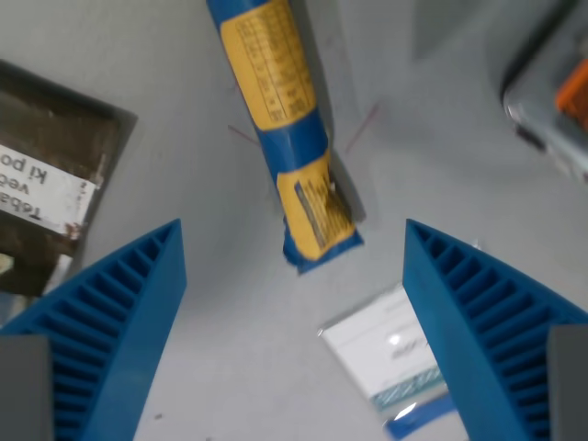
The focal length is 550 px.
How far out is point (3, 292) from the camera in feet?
1.00

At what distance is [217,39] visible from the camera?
0.27 meters

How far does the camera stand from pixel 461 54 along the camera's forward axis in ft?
0.89

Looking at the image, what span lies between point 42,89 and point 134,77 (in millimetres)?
46

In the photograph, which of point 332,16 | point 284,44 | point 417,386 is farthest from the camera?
point 417,386

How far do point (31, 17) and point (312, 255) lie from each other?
17.5 cm

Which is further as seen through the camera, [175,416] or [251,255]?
[175,416]

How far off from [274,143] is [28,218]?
0.14 m

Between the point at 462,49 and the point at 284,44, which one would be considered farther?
the point at 462,49

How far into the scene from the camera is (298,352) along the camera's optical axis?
340 millimetres

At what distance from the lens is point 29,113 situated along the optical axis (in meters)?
0.28

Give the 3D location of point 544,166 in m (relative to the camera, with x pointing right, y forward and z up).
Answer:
(0.129, 0.293, 0.031)

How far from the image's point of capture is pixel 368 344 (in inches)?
13.27

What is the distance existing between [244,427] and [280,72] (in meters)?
0.23

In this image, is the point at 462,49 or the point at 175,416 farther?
the point at 175,416

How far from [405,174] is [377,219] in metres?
0.03

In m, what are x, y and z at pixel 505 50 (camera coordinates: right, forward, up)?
(0.100, 0.269, 0.085)

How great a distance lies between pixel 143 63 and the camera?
0.893 ft

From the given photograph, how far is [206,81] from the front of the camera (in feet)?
0.90

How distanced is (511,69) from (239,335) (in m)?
0.21

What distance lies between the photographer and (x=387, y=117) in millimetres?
282

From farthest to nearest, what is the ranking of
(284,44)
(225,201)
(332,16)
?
(225,201)
(332,16)
(284,44)

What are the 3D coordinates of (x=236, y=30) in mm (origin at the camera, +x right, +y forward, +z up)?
(-26, 239, 84)
